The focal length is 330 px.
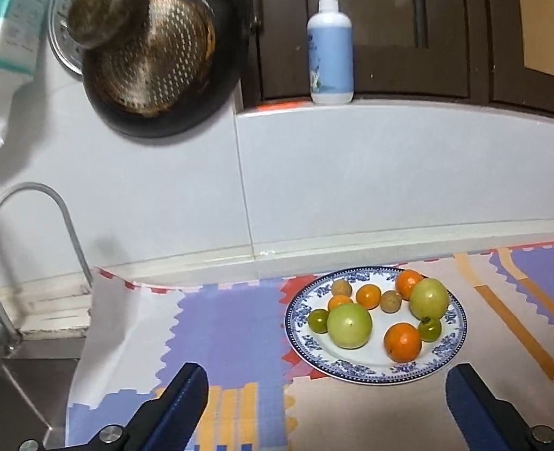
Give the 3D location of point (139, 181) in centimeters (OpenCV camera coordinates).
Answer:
(-19.9, -6.8, 44.4)

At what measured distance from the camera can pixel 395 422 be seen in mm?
238

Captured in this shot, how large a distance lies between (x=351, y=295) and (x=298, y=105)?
0.27 metres

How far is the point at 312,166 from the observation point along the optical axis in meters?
0.44

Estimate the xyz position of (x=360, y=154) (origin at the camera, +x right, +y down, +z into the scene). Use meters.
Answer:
(0.111, -0.100, 0.434)

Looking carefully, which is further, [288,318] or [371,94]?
[371,94]

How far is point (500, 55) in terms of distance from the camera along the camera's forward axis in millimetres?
419

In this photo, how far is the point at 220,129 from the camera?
0.42 meters

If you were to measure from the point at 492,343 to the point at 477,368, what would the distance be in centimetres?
5.0

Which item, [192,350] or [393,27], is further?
[393,27]

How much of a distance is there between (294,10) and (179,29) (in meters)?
0.18

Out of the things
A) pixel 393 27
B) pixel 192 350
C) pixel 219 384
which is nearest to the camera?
pixel 219 384

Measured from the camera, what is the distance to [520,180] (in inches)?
17.22

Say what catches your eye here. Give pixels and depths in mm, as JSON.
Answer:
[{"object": "blue pump bottle", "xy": [329, 58], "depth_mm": 391}, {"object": "blue-patterned plate", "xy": [456, 336], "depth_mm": 311}]

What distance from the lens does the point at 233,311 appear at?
0.43 meters

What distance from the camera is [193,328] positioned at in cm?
41.4

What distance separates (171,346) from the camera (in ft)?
1.26

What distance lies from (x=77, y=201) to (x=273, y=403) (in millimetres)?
413
